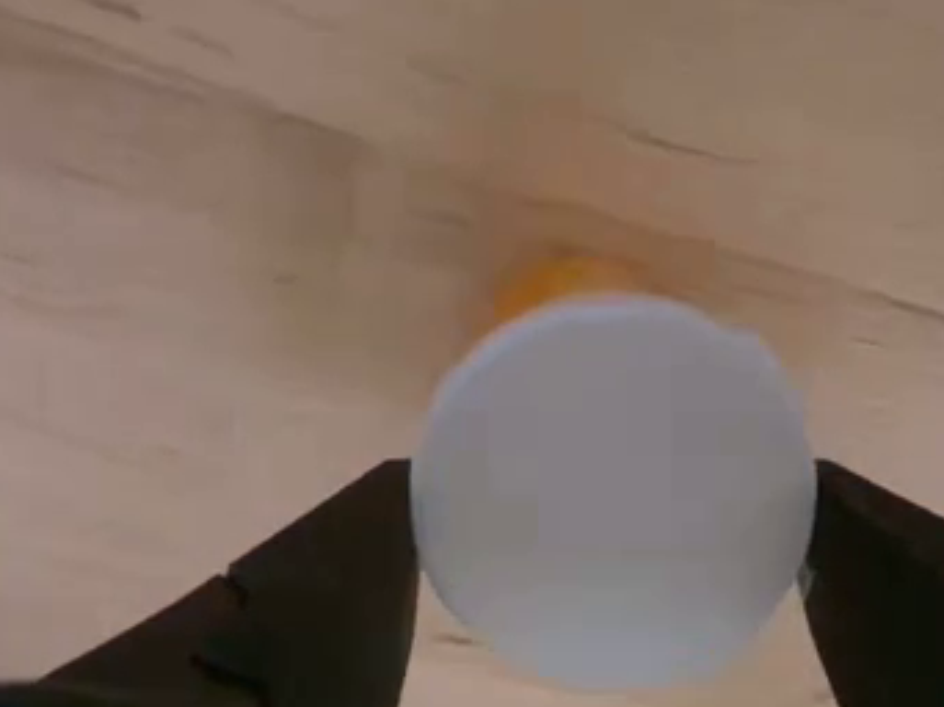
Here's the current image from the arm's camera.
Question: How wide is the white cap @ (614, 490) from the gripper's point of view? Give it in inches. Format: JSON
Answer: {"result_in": 1.7}

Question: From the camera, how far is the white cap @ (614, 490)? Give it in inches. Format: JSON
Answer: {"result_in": 3.8}

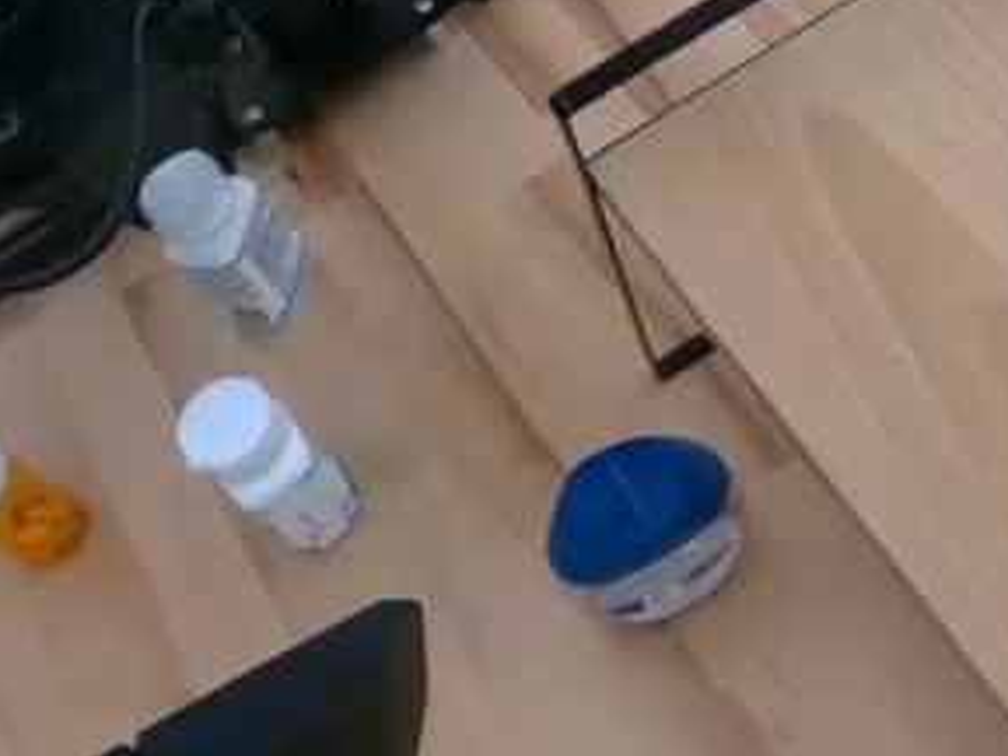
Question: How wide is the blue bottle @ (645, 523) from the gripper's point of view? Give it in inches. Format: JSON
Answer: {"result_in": 2.9}

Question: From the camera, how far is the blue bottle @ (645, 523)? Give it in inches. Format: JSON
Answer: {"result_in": 15.2}

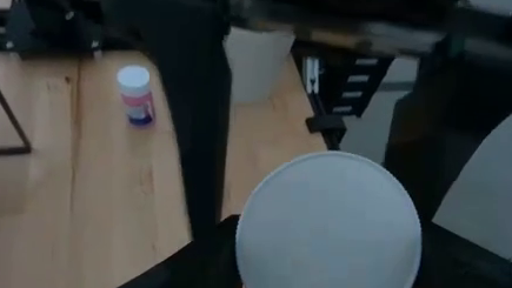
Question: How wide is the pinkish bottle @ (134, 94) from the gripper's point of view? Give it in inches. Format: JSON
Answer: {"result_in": 1.4}

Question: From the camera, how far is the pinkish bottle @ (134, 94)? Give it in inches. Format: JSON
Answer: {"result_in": 18.5}

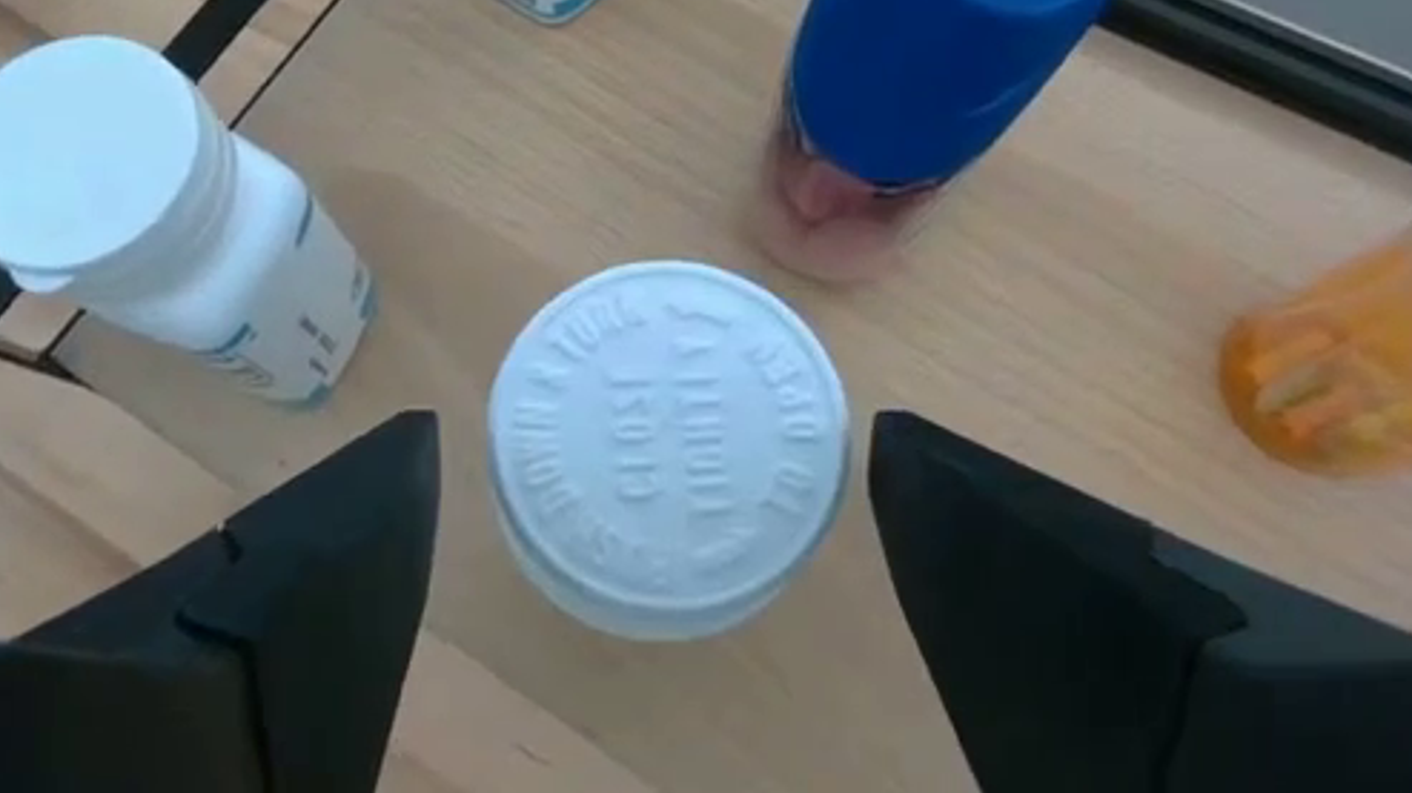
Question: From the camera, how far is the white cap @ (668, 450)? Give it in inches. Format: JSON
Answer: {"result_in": 4.2}

